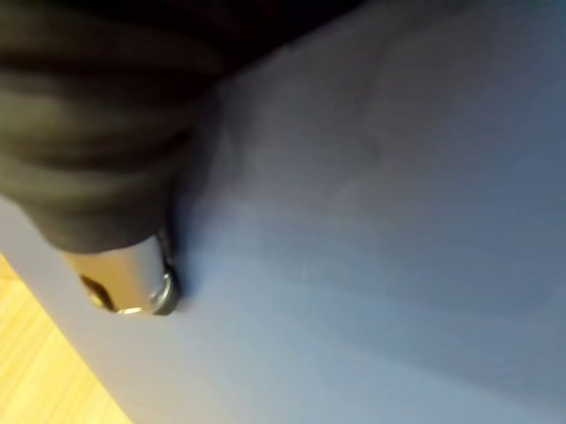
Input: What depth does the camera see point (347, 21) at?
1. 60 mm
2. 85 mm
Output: 2.
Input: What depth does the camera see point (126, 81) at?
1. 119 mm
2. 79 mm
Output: 2.
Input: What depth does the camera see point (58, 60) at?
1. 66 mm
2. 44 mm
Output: 1.
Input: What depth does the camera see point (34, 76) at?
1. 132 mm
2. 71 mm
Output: 2.
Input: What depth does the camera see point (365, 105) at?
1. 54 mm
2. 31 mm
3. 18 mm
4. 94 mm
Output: 4.
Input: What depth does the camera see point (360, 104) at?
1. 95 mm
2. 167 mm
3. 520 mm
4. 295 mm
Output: 1.
